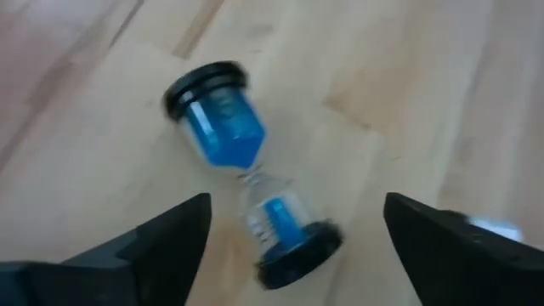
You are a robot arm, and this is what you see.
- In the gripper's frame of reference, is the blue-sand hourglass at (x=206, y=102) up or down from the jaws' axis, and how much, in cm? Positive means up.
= 3.5
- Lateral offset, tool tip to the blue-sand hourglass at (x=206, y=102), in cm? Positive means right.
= -4.2
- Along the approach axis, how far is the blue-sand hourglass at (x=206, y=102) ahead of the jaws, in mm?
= 32
